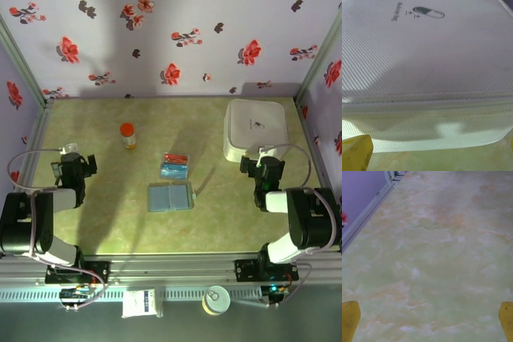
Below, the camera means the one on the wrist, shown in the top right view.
Compute the depth of the surface at (362, 71) in camera coordinates. Use cm.

It's 9.4 cm away.

Can you tell if the surface at (343, 63) is closer to the camera than the surface at (429, 151)? True or false?

true

Quick one: the surface at (388, 103) nearer the lens than the white box at (431, 53)? True or false?

true

Of the two, the surface at (346, 135) and the surface at (446, 103), which one is farther back?

I'd go with the surface at (346, 135).

Would you say the surface at (504, 121) lies more than 20 cm from where the camera is? True or false?

false

How far is the surface at (388, 103) located from the white box at (431, 53) in cm?

Roughly 4.9 cm.

